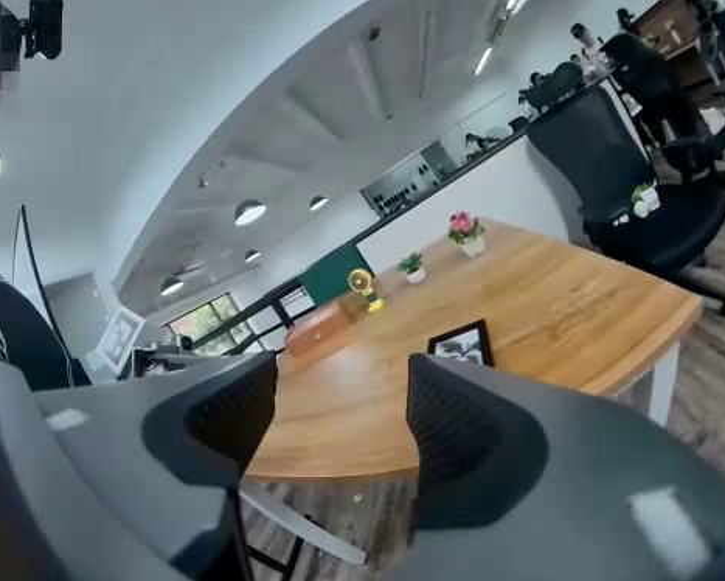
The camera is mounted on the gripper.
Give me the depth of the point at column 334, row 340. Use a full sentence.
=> Looking through the camera, the point at column 334, row 340 is about 77.8cm away.
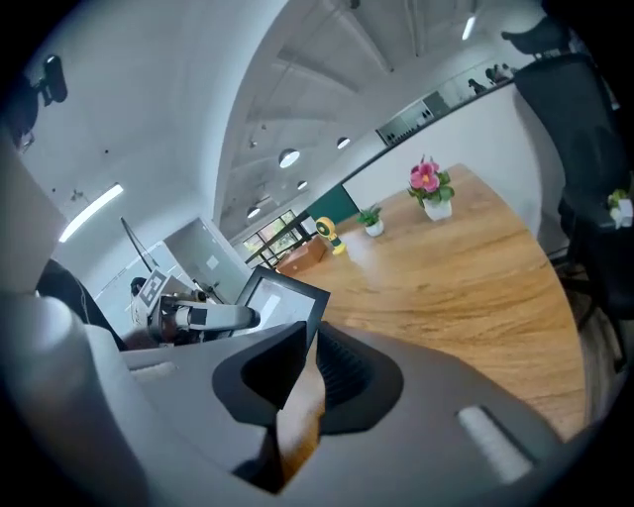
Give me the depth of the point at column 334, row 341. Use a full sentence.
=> Looking through the camera, the point at column 334, row 341 is about 7.9cm away.
